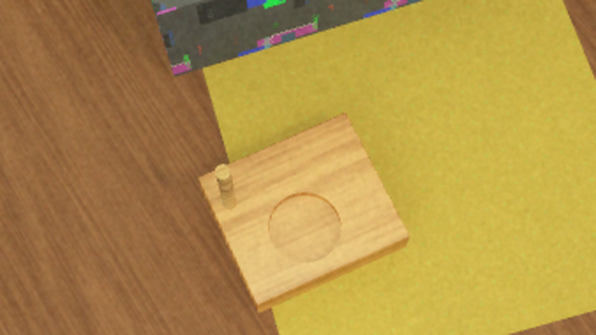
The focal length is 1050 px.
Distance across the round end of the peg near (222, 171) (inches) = 0.3
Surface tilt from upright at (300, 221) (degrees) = 90
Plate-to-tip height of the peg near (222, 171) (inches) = 2.3
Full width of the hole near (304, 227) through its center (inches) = 1.6
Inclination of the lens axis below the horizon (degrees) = 72
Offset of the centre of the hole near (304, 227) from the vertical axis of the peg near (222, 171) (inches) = 1.8
